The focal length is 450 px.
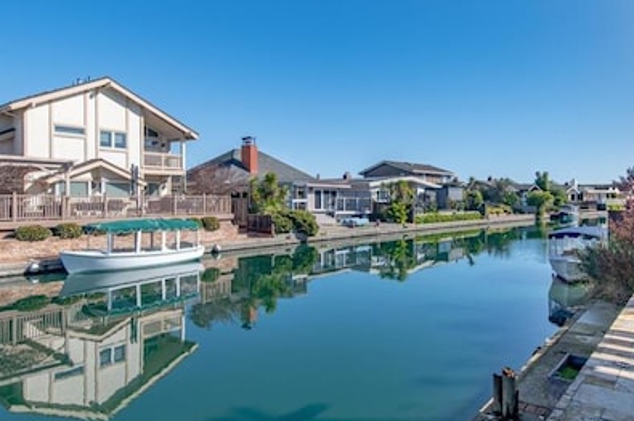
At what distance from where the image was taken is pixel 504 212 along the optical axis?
42.3 metres

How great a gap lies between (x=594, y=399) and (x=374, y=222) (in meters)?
27.8

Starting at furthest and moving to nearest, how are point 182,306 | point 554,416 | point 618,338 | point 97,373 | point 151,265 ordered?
point 151,265 → point 182,306 → point 97,373 → point 618,338 → point 554,416

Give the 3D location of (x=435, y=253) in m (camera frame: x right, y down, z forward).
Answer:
(5.43, 1.92, 20.79)

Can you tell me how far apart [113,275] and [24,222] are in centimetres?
376

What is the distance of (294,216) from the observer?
76.4 feet

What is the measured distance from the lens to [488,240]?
1029 inches

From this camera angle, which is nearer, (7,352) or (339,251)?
(7,352)

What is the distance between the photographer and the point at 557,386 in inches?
195

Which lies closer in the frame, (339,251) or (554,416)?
(554,416)

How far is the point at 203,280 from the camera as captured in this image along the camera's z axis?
1428 centimetres

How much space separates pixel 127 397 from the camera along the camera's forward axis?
6.06m

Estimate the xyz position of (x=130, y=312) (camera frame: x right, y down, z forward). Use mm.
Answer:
(-4285, 2327, 10520)

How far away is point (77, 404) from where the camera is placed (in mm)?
5907

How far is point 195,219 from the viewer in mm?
19863

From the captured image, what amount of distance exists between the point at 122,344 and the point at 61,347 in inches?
38.8

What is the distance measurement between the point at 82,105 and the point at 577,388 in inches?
821

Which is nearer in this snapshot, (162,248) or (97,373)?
(97,373)

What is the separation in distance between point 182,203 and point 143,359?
12685 millimetres

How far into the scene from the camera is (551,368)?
5.52 m

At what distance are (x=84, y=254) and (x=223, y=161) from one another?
64.0 feet

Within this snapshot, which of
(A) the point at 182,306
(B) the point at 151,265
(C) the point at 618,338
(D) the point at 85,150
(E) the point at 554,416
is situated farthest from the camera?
(D) the point at 85,150

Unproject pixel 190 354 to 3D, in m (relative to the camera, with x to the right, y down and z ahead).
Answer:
(-2.17, 2.44, 7.84)
